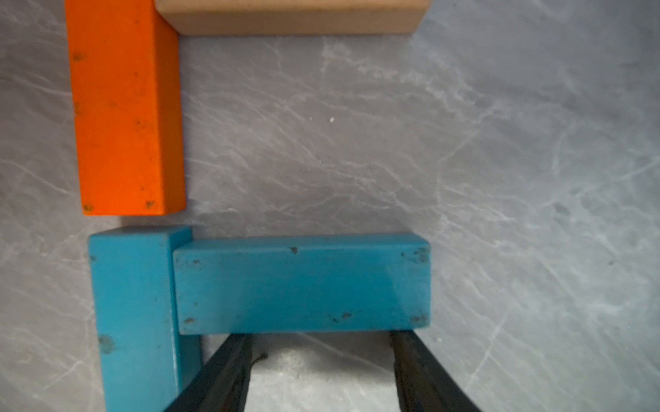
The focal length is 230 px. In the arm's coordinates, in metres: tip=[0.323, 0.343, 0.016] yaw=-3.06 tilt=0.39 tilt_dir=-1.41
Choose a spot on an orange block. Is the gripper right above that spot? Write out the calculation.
Orange block: pixel (124, 107)
Going straight down, the gripper lands at: (324, 329)
Gap right in the picture ≈ -0.067 m
Gap up in the picture ≈ 0.081 m
Picture right, in the arm's axes = (cos(yaw), sin(yaw)) = (cos(-3.06), sin(-3.06)) = (-0.997, -0.082)
Picture up, in the arm's axes = (-sin(yaw), cos(yaw)) = (0.082, -0.997)
Move = gap right × picture right + gap up × picture up = -0.067 × (-0.997, -0.082) + 0.081 × (0.082, -0.997) = (0.073, -0.075) m
Target = tip + move = (0.323, 0.343) + (0.073, -0.075) = (0.396, 0.268) m
Distance to move = √(0.073² + (-0.075)²) = 0.105 m
Lined up (within 0.02 m)? 0.105 ≥ 0.02, so no
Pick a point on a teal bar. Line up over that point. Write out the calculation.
Teal bar: pixel (302, 282)
Going straight down, the gripper lands at: (324, 329)
Gap right in the picture ≈ -0.007 m
Gap up in the picture ≈ 0.026 m
Picture right, in the arm's axes = (cos(yaw), sin(yaw)) = (cos(-3.06), sin(-3.06)) = (-0.997, -0.082)
Picture up, in the arm's axes = (-sin(yaw), cos(yaw)) = (0.082, -0.997)
Move = gap right × picture right + gap up × picture up = -0.007 × (-0.997, -0.082) + 0.026 × (0.082, -0.997) = (0.009, -0.025) m
Target = tip + move = (0.323, 0.343) + (0.009, -0.025) = (0.332, 0.318) m
Distance to move = √(0.009² + (-0.025)²) = 0.027 m
Lined up before the move (within 0.02 m)? 0.027 ≥ 0.02, so no
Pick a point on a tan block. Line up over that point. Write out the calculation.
Tan block: pixel (289, 15)
Going straight down, the gripper lands at: (324, 329)
Gap right in the picture ≈ -0.011 m
Gap up in the picture ≈ 0.110 m
Picture right, in the arm's axes = (cos(yaw), sin(yaw)) = (cos(-3.06), sin(-3.06)) = (-0.997, -0.082)
Picture up, in the arm's axes = (-sin(yaw), cos(yaw)) = (0.082, -0.997)
Move = gap right × picture right + gap up × picture up = -0.011 × (-0.997, -0.082) + 0.110 × (0.082, -0.997) = (0.020, -0.109) m
Target = tip + move = (0.323, 0.343) + (0.020, -0.109) = (0.343, 0.234) m
Distance to move = √(0.020² + (-0.109)²) = 0.111 m
Lined up before the move (within 0.02 m)? 0.111 ≥ 0.02, so no
